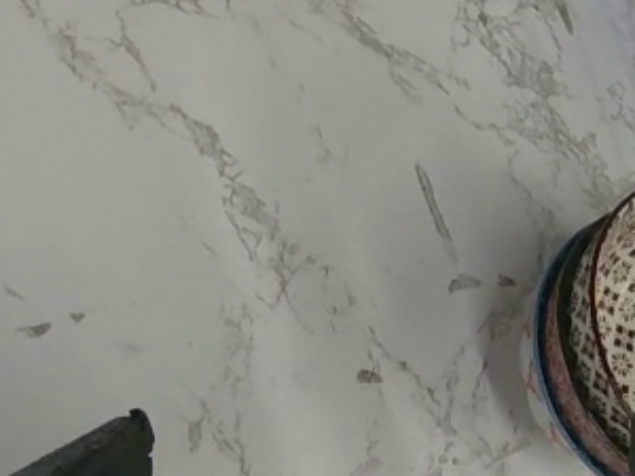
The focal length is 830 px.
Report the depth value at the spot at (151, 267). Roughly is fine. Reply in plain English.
Looks like 33 cm.
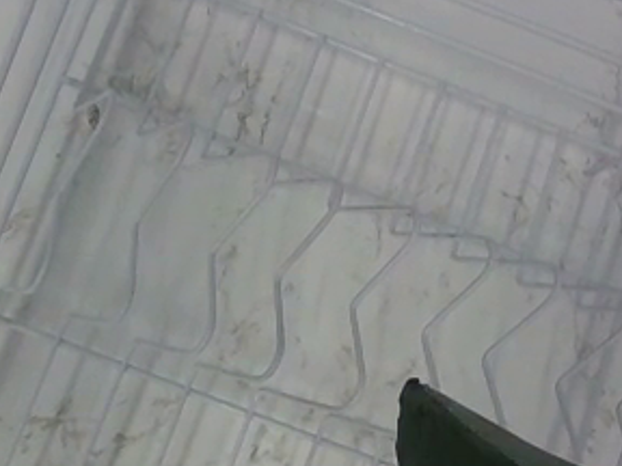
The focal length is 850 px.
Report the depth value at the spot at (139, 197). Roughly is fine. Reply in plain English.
Looks like 39 cm.
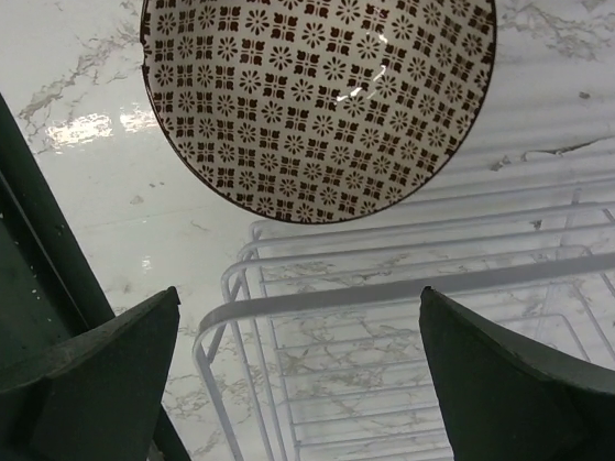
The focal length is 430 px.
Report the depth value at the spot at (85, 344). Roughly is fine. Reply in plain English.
Looks like 10 cm.
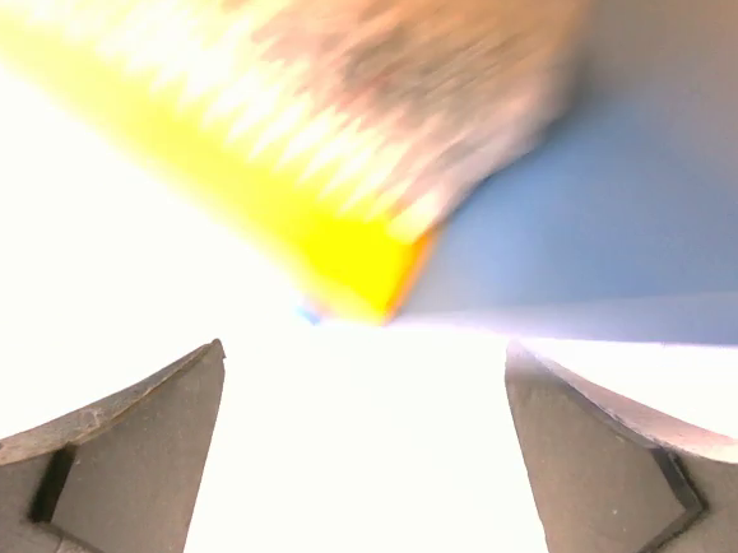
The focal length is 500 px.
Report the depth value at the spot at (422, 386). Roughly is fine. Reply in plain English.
Looks like 30 cm.
